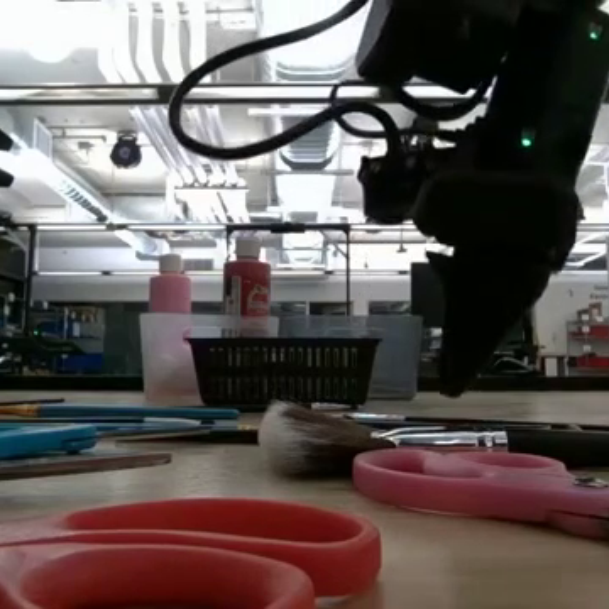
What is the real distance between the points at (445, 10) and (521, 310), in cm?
14.5
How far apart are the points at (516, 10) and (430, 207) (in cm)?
11.7
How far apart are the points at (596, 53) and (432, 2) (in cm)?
8.8
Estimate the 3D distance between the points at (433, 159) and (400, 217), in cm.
5.8
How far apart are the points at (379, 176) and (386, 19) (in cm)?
7.3
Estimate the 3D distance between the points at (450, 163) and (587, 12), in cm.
9.5
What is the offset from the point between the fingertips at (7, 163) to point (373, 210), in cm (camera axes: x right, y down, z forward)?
28.9, 6.9, -16.6
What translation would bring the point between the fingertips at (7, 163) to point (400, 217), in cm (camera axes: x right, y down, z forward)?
31.0, 6.8, -13.5
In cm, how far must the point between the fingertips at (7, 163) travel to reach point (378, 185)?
34.8
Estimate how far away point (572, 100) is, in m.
0.272
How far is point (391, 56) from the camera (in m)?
0.275
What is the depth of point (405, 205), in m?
0.310
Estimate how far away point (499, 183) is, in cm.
22.0
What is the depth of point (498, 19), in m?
0.261
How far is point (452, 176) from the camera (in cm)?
22.5
